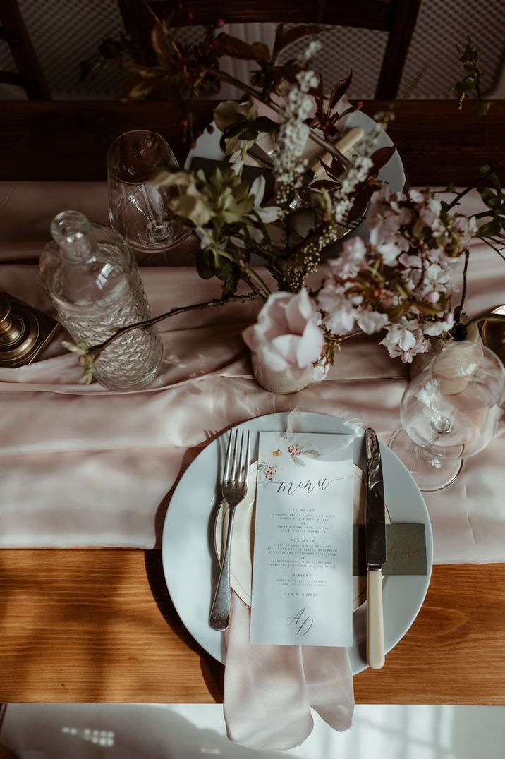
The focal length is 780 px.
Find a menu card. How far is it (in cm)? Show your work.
Location: (303, 541)
Edge pixels: (301, 645), (306, 433)
Size in pixels = sqrt((306 - 301)^2 + (645 - 433)^2) = 212 px
Physical size: about 21.2 cm
Distance from the camera = focal length * physical size / size in pixels = 780 * 21.2 / 212 = 78.0 cm
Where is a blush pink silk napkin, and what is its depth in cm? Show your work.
Location: (283, 682)
Edge pixels: (285, 748), (289, 413)
Size in pixels = sqrt((289 - 285)^2 + (748 - 413)^2) = 335 px
Physical size: about 32.1 cm
Distance from the camera = focal length * physical size / size in pixels = 780 * 32.1 / 335 = 74.7 cm
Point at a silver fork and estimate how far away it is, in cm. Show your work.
Location: (233, 500)
Edge pixels: (218, 629), (243, 430)
Size in pixels = sqrt((243 - 218)^2 + (629 - 430)^2) = 201 px
Physical size: about 20.5 cm
Distance from the camera = focal length * physical size / size in pixels = 780 * 20.5 / 201 = 79.6 cm
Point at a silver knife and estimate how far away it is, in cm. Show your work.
Location: (374, 550)
Edge pixels: (369, 427), (376, 669)
Size in pixels = sqrt((376 - 369)^2 + (669 - 427)^2) = 242 px
Physical size: about 23.8 cm
Distance from the camera = focal length * physical size / size in pixels = 780 * 23.8 / 242 = 76.7 cm
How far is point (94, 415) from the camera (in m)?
0.868
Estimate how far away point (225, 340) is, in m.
0.899
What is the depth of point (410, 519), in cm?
79.2
